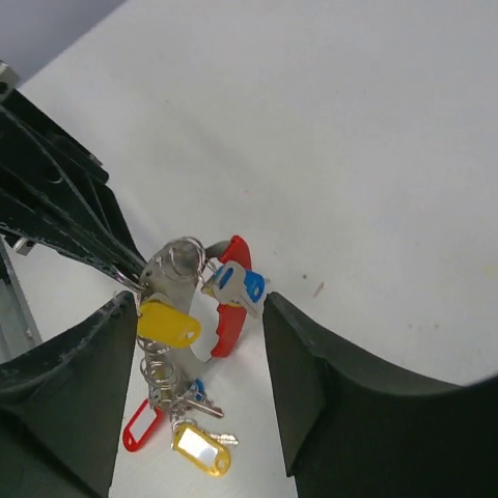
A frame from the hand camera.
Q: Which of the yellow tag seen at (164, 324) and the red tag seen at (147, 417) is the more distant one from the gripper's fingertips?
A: The red tag
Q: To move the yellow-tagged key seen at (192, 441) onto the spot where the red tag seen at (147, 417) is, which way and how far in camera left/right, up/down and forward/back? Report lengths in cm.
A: 3.7 centimeters left, then 0.9 centimeters up, then 2.3 centimeters forward
